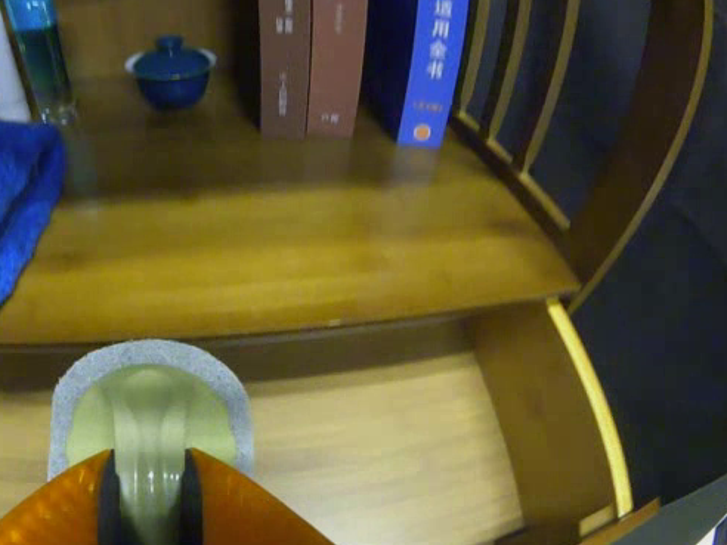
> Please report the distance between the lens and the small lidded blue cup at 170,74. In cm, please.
The small lidded blue cup at 170,74 sits about 32.0 cm away.
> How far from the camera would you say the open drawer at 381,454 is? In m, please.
Close to 0.318 m.
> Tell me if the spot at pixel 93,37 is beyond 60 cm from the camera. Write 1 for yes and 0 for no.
0
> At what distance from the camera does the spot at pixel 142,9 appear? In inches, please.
About 14.2 in from the camera.
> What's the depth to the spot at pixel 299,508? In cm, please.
The depth is 27.6 cm.
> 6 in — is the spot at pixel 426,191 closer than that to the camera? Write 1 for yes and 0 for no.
0
